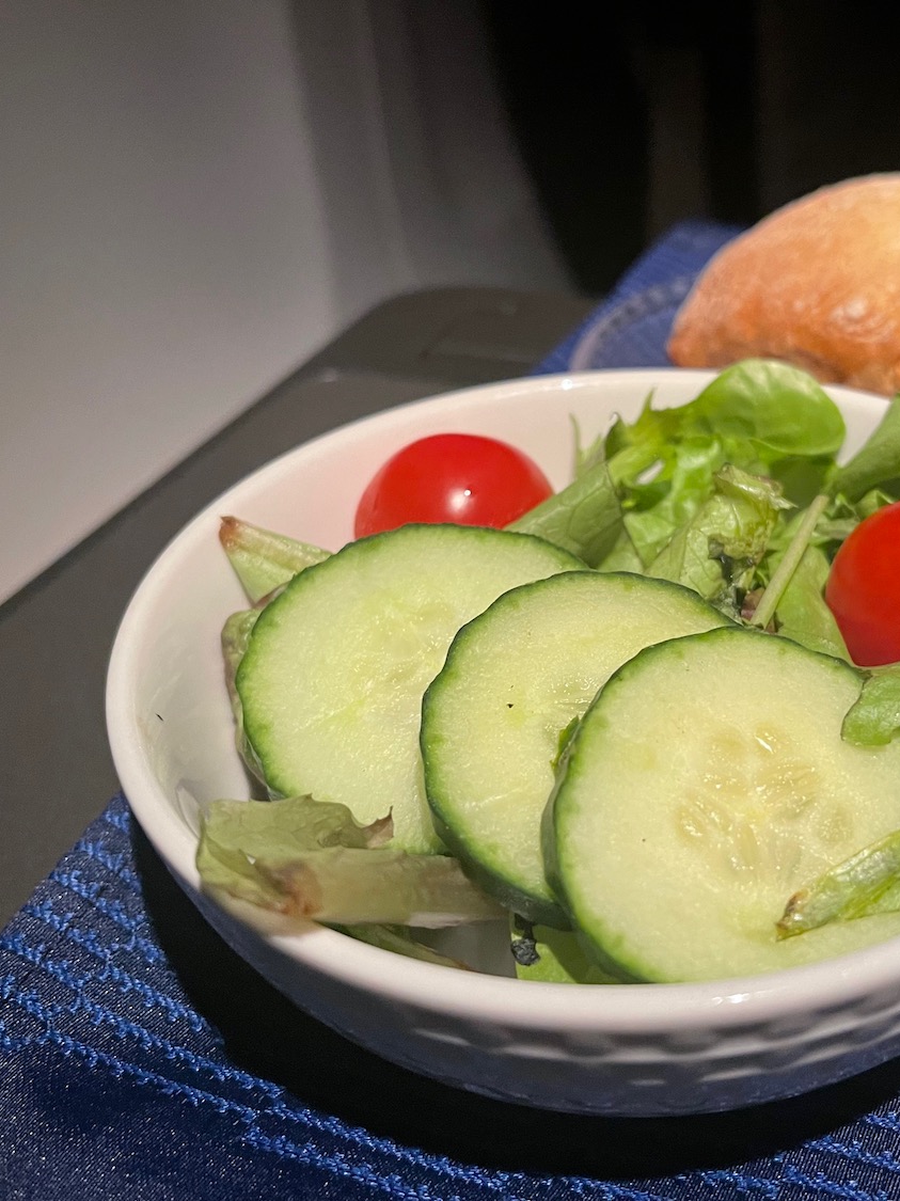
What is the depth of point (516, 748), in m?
0.122
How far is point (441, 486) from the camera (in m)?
0.166
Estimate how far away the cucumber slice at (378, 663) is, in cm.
13.4
